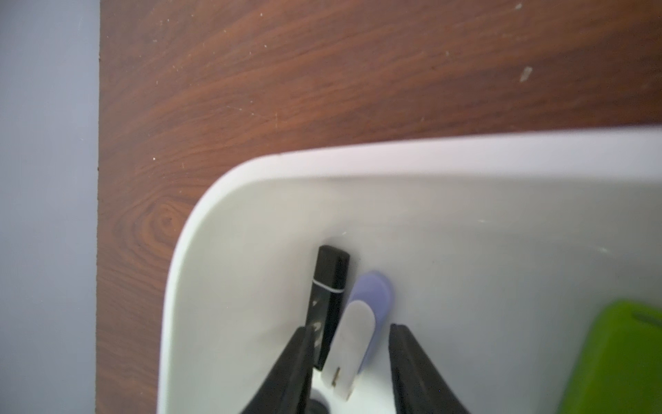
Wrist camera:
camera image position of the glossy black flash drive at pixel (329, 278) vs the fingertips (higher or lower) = higher
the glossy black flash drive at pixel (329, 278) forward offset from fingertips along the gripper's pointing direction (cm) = 2.7
